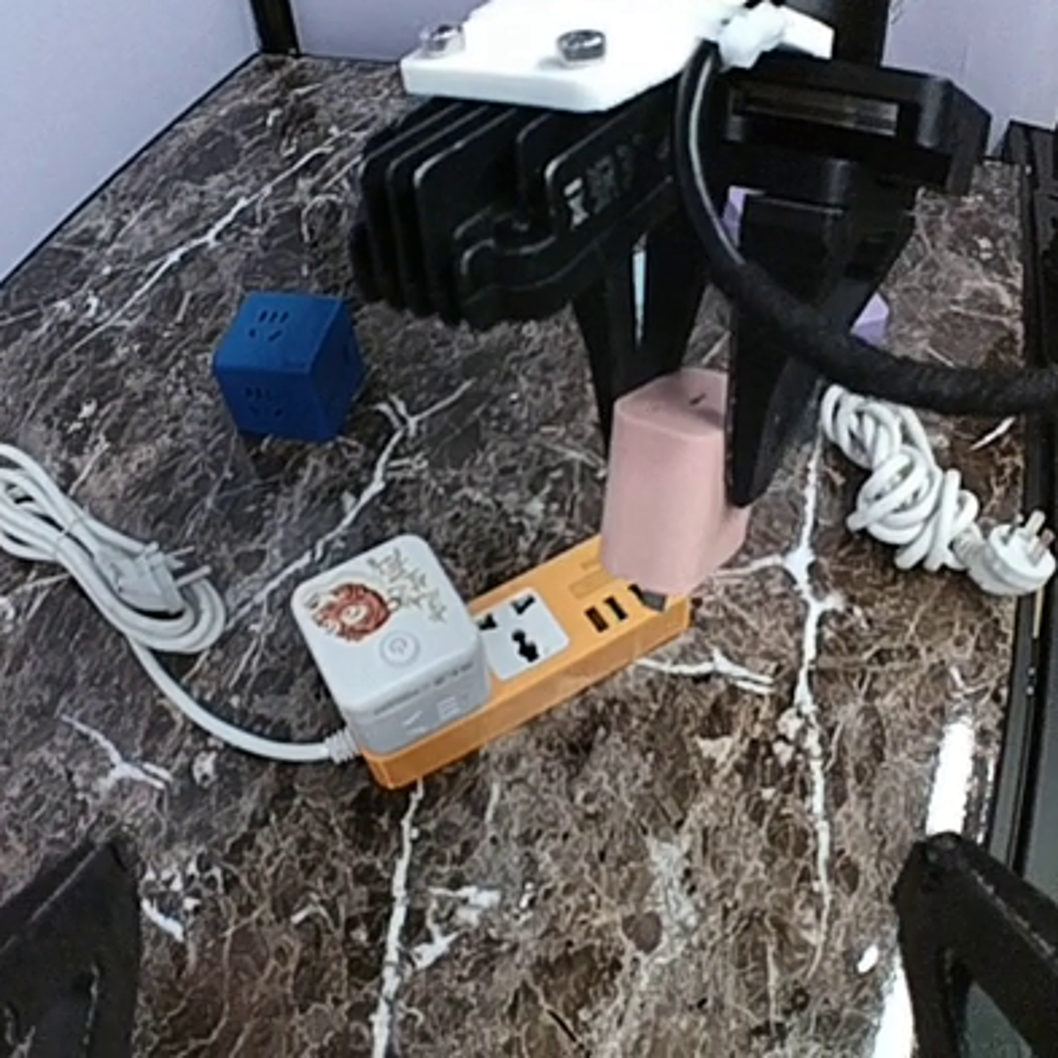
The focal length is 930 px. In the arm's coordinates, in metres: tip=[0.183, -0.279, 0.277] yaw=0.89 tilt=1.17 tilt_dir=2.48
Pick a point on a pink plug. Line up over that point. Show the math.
Pink plug: at (666, 488)
Where the gripper would land: (565, 1054)
Gap right in the image ≈ 0.029 m
Gap up in the image ≈ 0.104 m
Image right, in the arm's axes = (cos(yaw), sin(yaw)) = (cos(0.89), sin(0.89)) = (0.629, 0.777)
Image up, in the arm's axes = (-sin(yaw), cos(yaw)) = (-0.777, 0.629)
Move = gap right * image right + gap up * image up = 0.029 * (0.629, 0.777) + 0.104 * (-0.777, 0.629) = (-0.063, 0.088) m
Target = tip + move = (0.183, -0.279) + (-0.063, 0.088) = (0.120, -0.191) m
Length of the move = sqrt((-0.063)^2 + 0.088^2) = 0.108 m
Lined up before the move (within 0.02 m)? 0.108 >= 0.02, so no
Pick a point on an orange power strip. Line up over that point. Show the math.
Orange power strip: at (558, 633)
Where the gripper would land: (565, 1054)
Gap right in the image ≈ 0.004 m
Gap up in the image ≈ 0.169 m
Image right, in the arm's axes = (cos(yaw), sin(yaw)) = (cos(0.89), sin(0.89)) = (0.629, 0.777)
Image up, in the arm's axes = (-sin(yaw), cos(yaw)) = (-0.777, 0.629)
Move = gap right * image right + gap up * image up = 0.004 * (0.629, 0.777) + 0.169 * (-0.777, 0.629) = (-0.129, 0.109) m
Target = tip + move = (0.183, -0.279) + (-0.129, 0.109) = (0.054, -0.170) m
Length of the move = sqrt((-0.129)^2 + 0.109^2) = 0.169 m
Lined up before the move (within 0.02 m)? 0.169 >= 0.02, so no
